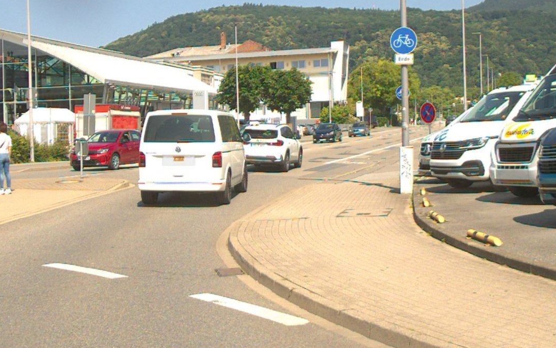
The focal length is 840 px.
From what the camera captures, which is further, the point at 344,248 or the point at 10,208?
the point at 10,208

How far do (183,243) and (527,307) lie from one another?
6471 millimetres

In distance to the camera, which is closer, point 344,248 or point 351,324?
point 351,324

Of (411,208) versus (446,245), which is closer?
(446,245)

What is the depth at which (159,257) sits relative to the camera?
10.9 meters

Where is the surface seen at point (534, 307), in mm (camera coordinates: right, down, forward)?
(2037, 1013, 6946)

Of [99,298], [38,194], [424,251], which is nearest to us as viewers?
[99,298]

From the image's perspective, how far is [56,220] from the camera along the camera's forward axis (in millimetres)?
15814

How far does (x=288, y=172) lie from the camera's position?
29676mm

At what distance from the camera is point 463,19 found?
1967 inches

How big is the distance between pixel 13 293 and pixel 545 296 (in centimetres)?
500

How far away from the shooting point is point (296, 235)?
12.0m

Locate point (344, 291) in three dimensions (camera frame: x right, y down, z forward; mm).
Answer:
(600, 1014, 7809)

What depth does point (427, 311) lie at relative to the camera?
275 inches

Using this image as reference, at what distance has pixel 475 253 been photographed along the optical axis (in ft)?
32.0

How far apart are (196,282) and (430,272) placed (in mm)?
2444

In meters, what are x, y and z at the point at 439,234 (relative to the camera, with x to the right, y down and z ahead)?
(2.14, 0.76, 11.48)

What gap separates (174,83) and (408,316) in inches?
2851

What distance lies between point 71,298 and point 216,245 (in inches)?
162

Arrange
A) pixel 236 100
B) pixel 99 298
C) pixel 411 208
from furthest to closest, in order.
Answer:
pixel 236 100 → pixel 411 208 → pixel 99 298

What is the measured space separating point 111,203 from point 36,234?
4.84 m

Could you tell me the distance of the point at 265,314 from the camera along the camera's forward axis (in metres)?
7.45

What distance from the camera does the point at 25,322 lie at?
7105mm
